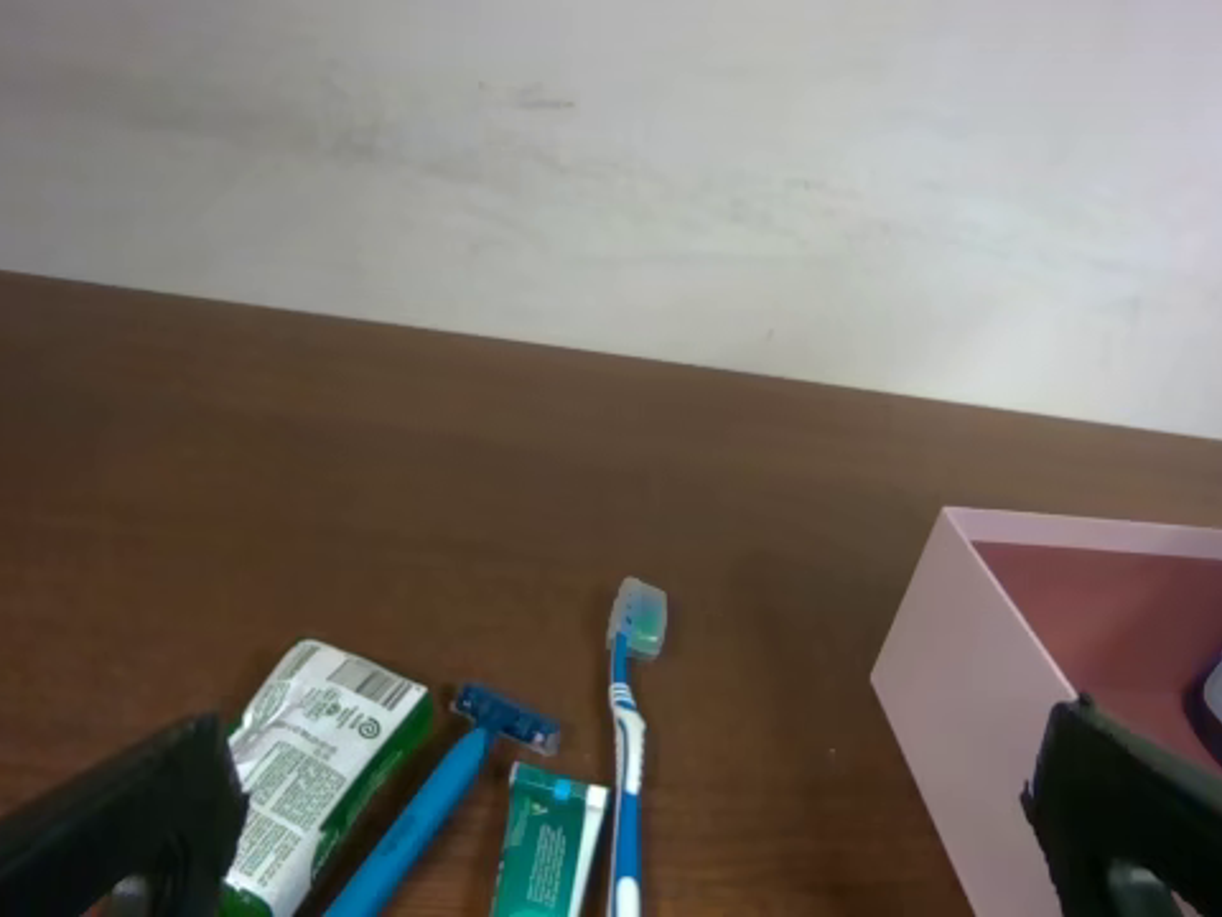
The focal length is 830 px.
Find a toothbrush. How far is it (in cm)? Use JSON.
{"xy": [637, 607], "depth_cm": 36.0}
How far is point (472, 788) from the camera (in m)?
0.283
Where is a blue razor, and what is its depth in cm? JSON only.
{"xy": [497, 714], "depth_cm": 30.0}
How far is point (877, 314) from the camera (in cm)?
62.1
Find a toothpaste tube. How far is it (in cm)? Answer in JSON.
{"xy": [558, 806], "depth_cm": 27.1}
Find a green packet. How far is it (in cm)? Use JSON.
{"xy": [327, 734], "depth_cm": 25.4}
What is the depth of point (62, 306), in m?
0.548
